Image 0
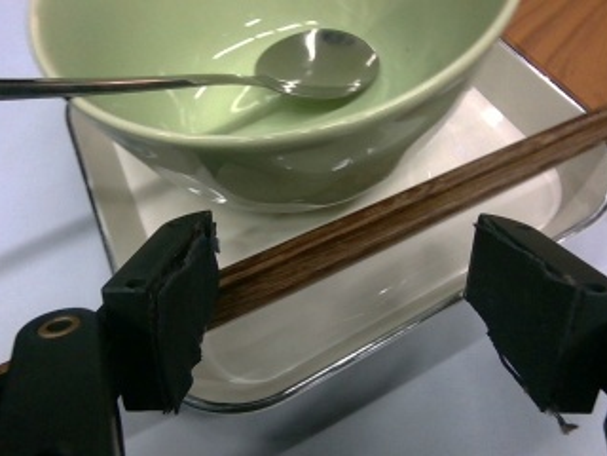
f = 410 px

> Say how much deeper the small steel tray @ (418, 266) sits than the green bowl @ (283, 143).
Approximately 54mm.
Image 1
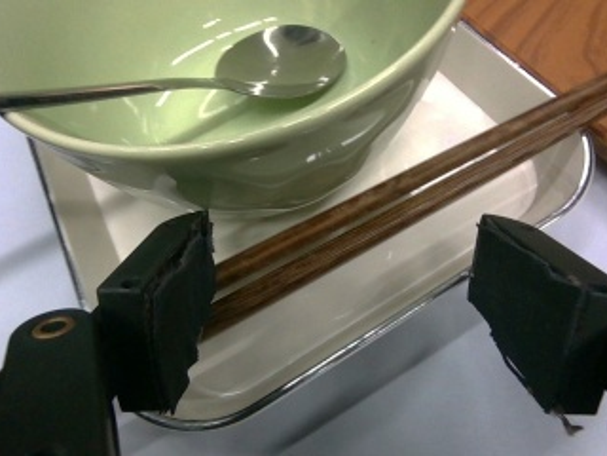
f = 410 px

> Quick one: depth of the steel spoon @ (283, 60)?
Approximately 136mm.
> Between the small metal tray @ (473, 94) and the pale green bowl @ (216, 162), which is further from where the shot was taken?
The small metal tray.
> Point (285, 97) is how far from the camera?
Approximately 134mm.
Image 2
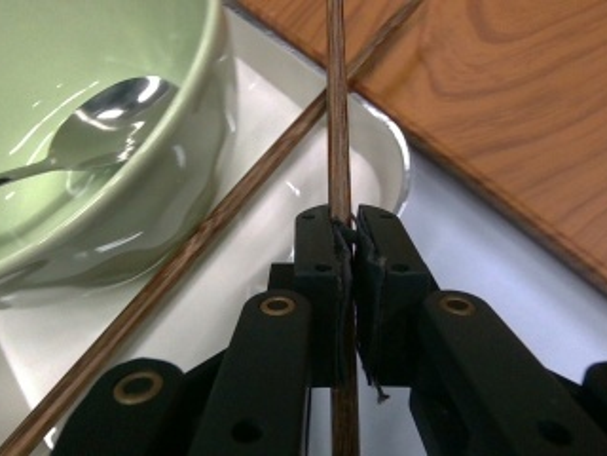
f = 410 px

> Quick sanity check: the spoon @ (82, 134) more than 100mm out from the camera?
Yes.
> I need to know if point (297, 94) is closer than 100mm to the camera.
No.
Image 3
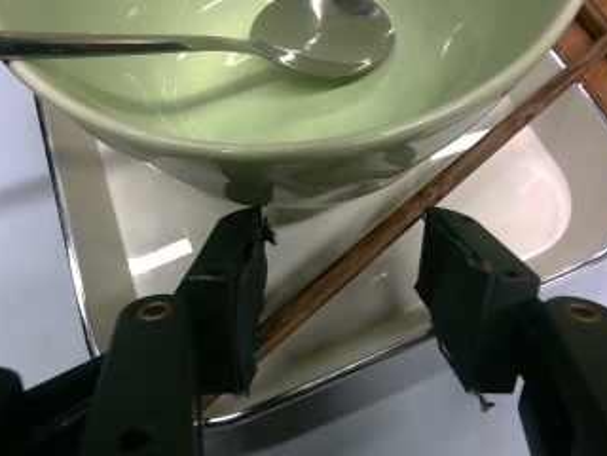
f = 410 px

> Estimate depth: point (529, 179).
Approximately 128mm.
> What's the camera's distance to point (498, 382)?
Approximately 72mm.
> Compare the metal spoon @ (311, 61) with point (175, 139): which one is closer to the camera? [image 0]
Point (175, 139).
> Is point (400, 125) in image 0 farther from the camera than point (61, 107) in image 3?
Yes.
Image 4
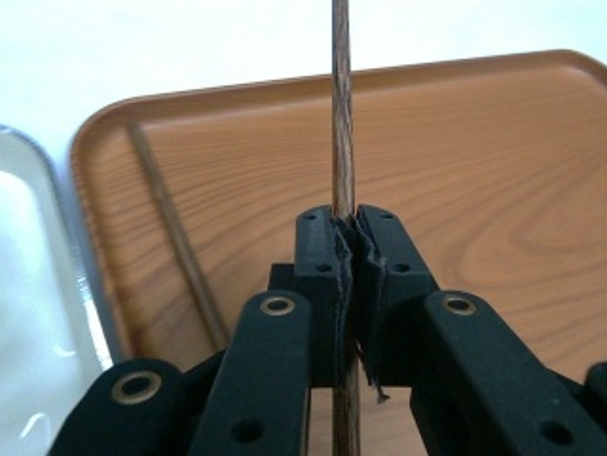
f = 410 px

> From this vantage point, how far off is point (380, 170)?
Approximately 203mm.
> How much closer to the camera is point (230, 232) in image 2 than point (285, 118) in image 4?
66mm.
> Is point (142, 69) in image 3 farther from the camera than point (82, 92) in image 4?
No.
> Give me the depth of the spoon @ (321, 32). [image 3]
Approximately 122mm.
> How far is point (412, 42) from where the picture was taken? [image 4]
Approximately 293mm.
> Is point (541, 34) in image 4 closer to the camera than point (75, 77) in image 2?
No.
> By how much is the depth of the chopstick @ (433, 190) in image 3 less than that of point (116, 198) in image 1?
27mm.
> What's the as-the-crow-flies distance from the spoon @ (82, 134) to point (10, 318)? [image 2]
Approximately 70mm.
